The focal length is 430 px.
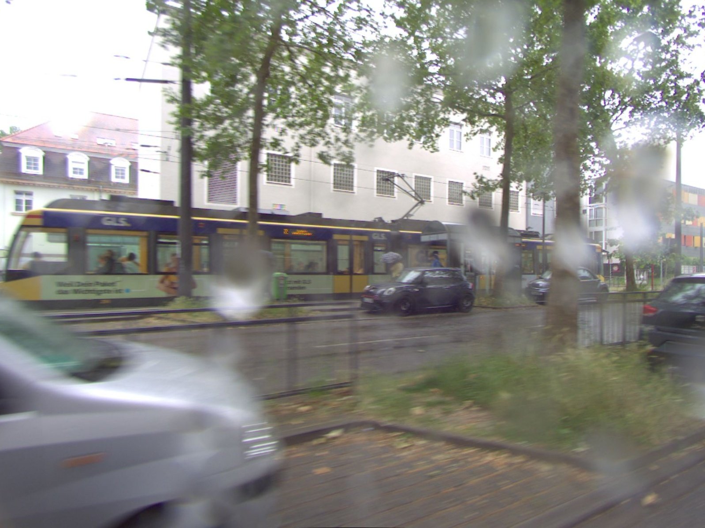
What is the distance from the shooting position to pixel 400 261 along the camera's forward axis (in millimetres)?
15511

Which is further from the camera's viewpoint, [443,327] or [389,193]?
[389,193]

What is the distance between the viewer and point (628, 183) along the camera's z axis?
63.8ft

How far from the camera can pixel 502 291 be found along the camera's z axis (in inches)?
638

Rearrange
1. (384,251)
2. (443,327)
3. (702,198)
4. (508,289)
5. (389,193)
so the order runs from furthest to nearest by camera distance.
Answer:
(702,198) → (389,193) → (508,289) → (384,251) → (443,327)

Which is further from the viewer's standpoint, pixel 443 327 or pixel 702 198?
pixel 702 198

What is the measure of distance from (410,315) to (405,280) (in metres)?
1.17

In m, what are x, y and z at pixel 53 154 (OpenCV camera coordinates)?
(-29.28, -10.34, 42.84)

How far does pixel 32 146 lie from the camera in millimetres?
41542

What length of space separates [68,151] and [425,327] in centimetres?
4596

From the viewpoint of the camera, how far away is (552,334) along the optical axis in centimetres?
480

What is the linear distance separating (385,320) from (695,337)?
7774mm

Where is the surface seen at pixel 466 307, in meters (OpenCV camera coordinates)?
(3.71, 1.34, 14.00)

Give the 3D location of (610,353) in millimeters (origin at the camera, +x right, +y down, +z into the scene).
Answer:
(3655, 1219, 6093)

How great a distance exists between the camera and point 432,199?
95.4 ft

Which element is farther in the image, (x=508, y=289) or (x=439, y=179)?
(x=439, y=179)

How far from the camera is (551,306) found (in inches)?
192

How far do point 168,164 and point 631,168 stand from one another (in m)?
23.3

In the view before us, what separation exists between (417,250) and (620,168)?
10129mm

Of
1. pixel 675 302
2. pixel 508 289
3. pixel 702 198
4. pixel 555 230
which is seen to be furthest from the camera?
pixel 702 198

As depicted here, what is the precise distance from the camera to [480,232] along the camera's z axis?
17.3m

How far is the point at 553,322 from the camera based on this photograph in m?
4.85

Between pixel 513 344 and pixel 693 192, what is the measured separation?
71.7m
